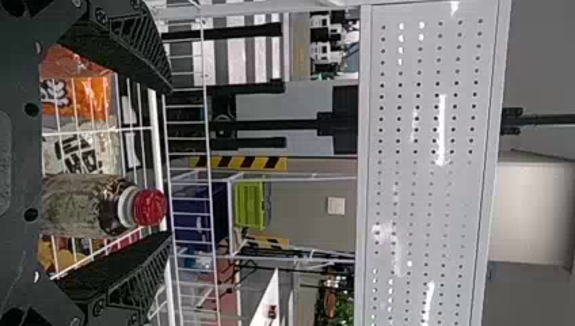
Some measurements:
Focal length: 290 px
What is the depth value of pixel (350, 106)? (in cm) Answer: The estimated depth of pixel (350, 106) from the camera is 137.7 centimetres.
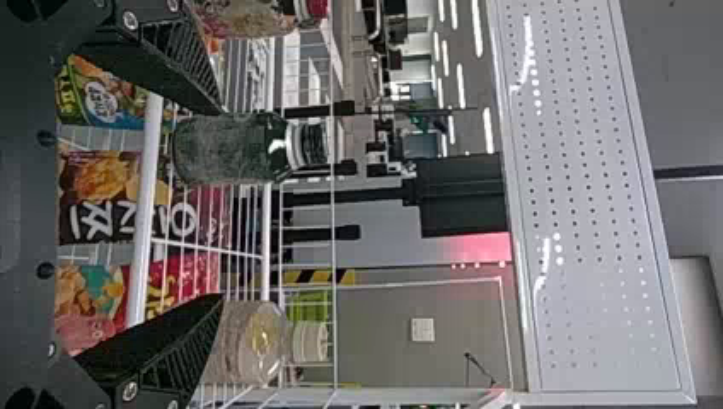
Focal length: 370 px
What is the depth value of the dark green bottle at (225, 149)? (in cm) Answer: The estimated depth of the dark green bottle at (225, 149) from the camera is 31.3 centimetres.
